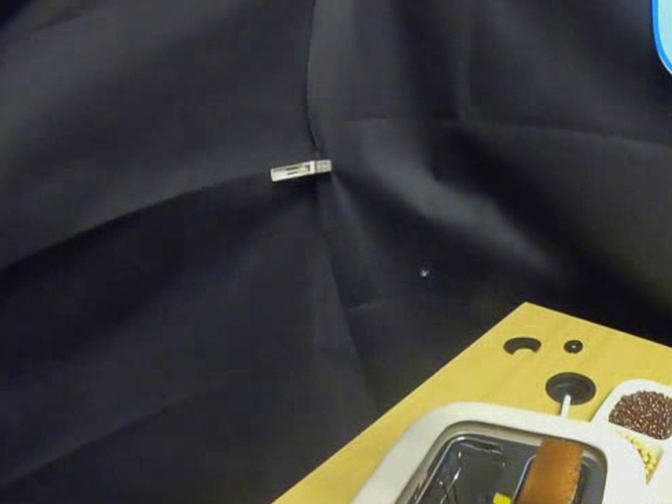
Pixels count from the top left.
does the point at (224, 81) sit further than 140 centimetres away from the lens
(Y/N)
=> N.
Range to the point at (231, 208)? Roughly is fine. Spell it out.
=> Sixty-six centimetres.
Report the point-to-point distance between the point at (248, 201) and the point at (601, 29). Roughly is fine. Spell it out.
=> Fifty-three centimetres.
